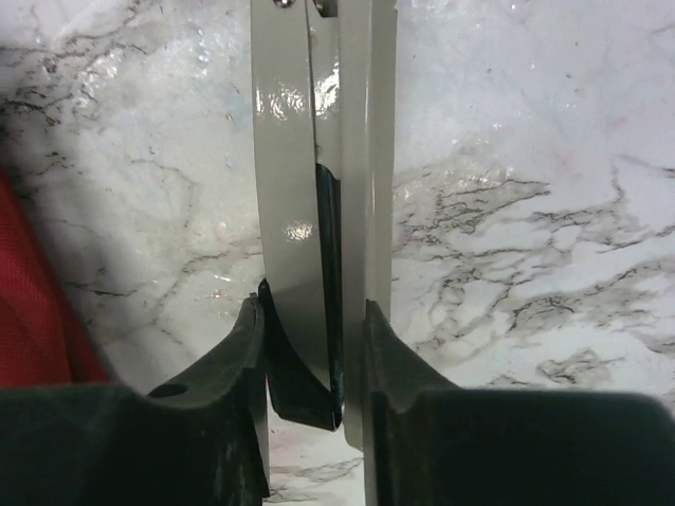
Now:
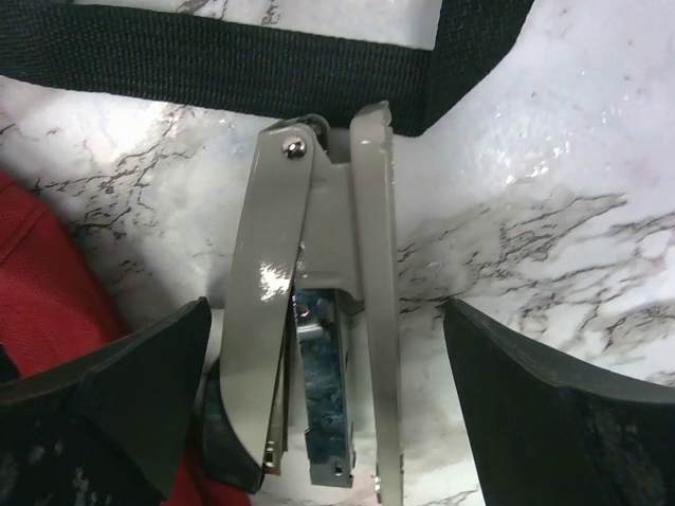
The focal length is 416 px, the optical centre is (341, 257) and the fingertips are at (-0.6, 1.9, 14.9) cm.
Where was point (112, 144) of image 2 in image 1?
[65, 18]
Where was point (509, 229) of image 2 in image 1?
[445, 196]
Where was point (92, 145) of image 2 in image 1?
[41, 14]
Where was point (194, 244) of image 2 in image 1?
[136, 148]
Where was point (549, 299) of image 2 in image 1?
[469, 273]
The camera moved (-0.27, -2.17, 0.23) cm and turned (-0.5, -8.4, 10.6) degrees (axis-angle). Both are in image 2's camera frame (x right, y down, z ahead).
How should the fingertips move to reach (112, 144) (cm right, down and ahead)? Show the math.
Match in image 1: (65, 18)
Lens distortion: small
Corrected for the turn = (65, 18) rotated by (0.5, 8.4, -10.6) degrees = (109, 79)
Parallax in y = 79 - 144 = -65 px
Pixels from centre = 79 - 257 = -178 px
Depth = (focal length × move down - pixels from centre × move ahead) / parallax = (416 × (-2.17) - (-178) × 0.23) / (-65) = (-902.72 - (-40.94)) / (-65) = -861.78 / (-65) = 13.3 cm
Right of the camera = (x - centre x) × depth / focal length = (112 - 341) × 13.3 / 416 = -7.3 cm
Down from the camera = (y - centre y) × depth / focal length = (144 - 257) × 13.3 / 416 = -3.6 cm
Offset = (right, down, depth) - fingertips = (-7.3, -3.6, 13.3) - (-0.6, 1.9, 14.9) = (-6.7, -5.5, -1.6) cm
Would the fingertips close on that exact spot? no
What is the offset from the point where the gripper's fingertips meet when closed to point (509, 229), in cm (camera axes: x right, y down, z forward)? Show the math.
Match in image 1: (445, 196)
Lens distortion: small
Corrected for the turn = (445, 196) rotated by (0.5, 8.4, -10.6) degrees = (498, 165)
Parallax in y = 165 - 229 = -64 px
Pixels from centre = 165 - 257 = -92 px
Depth = (focal length × move down - pixels from centre × move ahead) / parallax = (416 × (-2.17) - (-92) × 0.23) / (-64) = (-902.72 - (-21.16)) / (-64) = -881.56 / (-64) = 13.8 cm
Right of the camera = (x - centre x) × depth / focal length = (509 - 341) × 13.8 / 416 = 5.6 cm
Down from the camera = (y - centre y) × depth / focal length = (229 - 257) × 13.8 / 416 = -0.9 cm
Offset = (right, down, depth) - fingertips = (5.6, -0.9, 13.8) - (-0.6, 1.9, 14.9) = (6.2, -2.8, -1.1) cm
Would the fingertips close on that exact spot? no
